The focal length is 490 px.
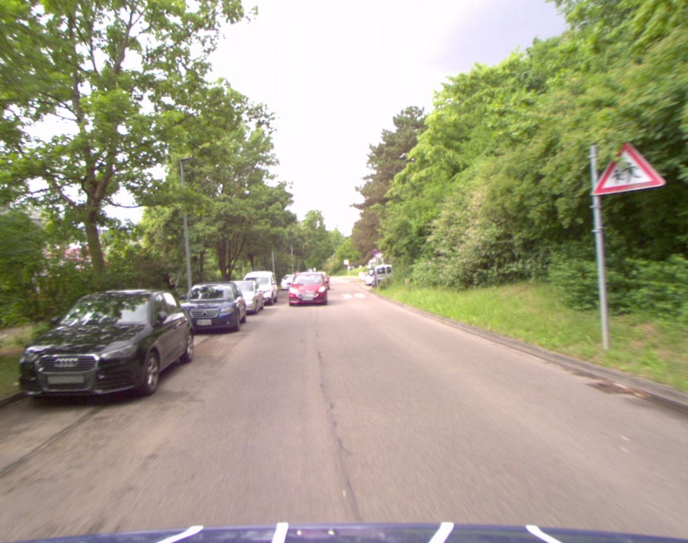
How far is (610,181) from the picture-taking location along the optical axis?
7663 millimetres

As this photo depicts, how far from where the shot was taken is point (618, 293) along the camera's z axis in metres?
9.70

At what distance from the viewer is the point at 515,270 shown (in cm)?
1570

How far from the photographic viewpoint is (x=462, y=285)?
18.1 m

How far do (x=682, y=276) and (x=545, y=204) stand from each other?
10.6 ft

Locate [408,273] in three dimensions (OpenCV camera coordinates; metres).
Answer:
(3.50, 0.15, 28.69)

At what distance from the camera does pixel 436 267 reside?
2111 cm

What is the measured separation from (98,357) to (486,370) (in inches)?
237

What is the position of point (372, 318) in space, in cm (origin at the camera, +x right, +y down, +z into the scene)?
(89, 165, 1735)

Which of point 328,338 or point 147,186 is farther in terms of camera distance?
point 147,186

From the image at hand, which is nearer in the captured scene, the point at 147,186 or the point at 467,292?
the point at 147,186

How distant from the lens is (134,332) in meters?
6.67

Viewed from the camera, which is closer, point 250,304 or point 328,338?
point 328,338

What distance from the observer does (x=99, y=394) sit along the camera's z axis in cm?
552

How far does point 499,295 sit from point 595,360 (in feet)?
25.9

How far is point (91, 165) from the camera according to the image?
411 inches

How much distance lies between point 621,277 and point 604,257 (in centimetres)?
52

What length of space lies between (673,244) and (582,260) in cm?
151

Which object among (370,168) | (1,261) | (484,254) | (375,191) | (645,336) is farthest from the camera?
(370,168)

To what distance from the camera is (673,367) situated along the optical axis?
6.95 m

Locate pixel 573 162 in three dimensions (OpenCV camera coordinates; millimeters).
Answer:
(3589, -1734, 8340)

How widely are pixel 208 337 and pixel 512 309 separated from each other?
800 centimetres

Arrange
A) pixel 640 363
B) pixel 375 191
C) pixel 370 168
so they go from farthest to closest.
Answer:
pixel 370 168, pixel 375 191, pixel 640 363
